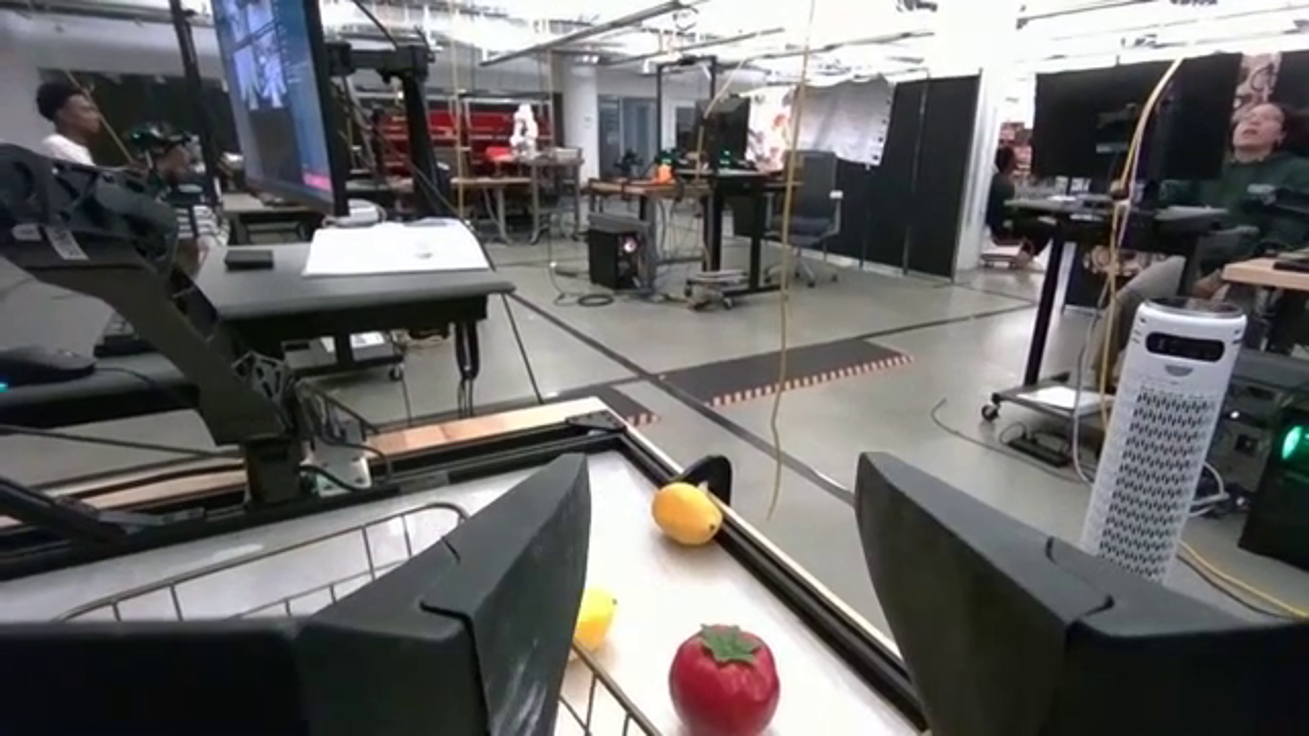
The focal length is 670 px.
Quick check: is the yellow lemon near (684, 510) too wide for fingers that open to 10 centimeters?
A) Yes B) No
=> B) No
To land on the red fruit near (725, 687), should the yellow lemon near (684, 510) move up or down on screen?
A) up B) down
=> B) down
The yellow lemon near (684, 510) is fixed. To meet it, should the red fruit near (725, 687) go farther from the camera or closer to the camera? Select one of those two.
A) farther B) closer
=> A) farther
